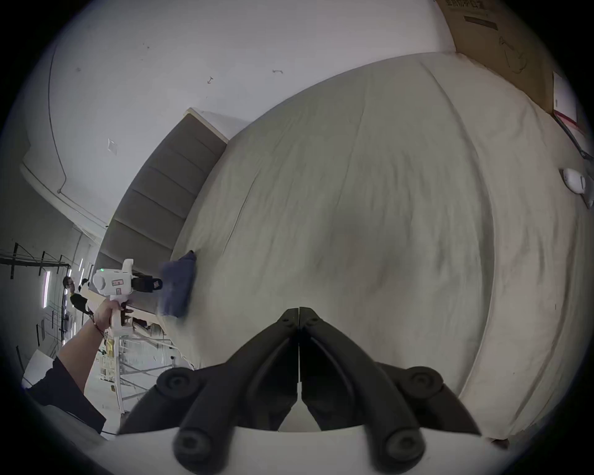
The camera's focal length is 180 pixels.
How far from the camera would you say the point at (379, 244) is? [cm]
20.2 cm

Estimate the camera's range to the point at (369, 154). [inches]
10.7 in

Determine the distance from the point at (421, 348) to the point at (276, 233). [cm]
27.9 cm

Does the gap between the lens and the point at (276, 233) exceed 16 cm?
Yes

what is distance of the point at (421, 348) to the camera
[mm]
124 mm

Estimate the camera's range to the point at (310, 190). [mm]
315 mm

